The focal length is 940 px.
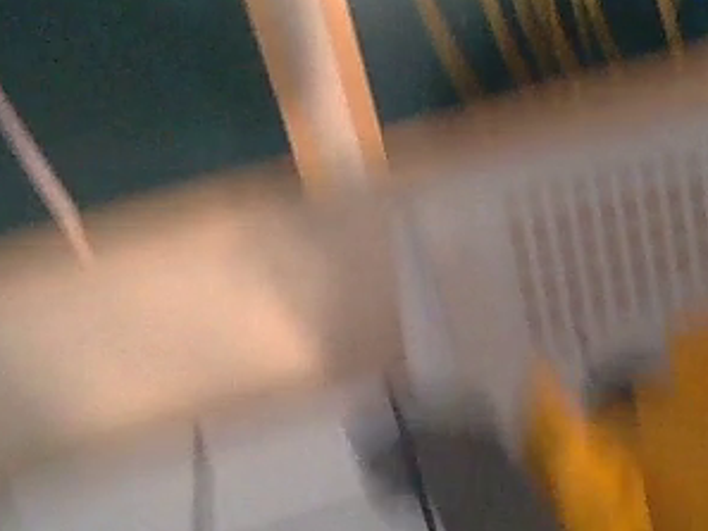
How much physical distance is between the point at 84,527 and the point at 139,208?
15.2cm

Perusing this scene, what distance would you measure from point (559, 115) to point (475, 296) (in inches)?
4.66

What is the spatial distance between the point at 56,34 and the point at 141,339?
0.491 feet

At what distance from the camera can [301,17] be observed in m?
0.438

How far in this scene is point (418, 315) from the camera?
1.022 ft

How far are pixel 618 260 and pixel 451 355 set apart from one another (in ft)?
0.522

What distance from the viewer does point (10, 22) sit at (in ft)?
1.395

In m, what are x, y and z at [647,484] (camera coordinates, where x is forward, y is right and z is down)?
(0.231, 0.075, 0.056)

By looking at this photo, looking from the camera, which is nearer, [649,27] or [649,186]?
[649,186]

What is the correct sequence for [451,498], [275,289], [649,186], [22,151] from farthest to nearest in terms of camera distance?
[275,289] > [22,151] > [649,186] > [451,498]

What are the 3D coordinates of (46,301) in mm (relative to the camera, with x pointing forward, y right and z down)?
(477, -148, 19)

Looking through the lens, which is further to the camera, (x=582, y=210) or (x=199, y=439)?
(x=199, y=439)

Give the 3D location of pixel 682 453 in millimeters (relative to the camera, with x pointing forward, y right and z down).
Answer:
(248, 91, 52)

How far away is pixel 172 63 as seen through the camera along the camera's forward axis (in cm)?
44.0

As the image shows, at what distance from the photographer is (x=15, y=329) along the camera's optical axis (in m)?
0.481

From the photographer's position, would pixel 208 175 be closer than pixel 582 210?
No

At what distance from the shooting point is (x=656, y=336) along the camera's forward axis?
0.441 metres

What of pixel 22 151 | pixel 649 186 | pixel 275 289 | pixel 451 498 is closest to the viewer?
pixel 451 498

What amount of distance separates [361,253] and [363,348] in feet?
0.175

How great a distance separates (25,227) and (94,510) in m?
0.137

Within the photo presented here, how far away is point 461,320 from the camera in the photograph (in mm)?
403

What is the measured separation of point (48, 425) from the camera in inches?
19.68

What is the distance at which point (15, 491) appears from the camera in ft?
1.590
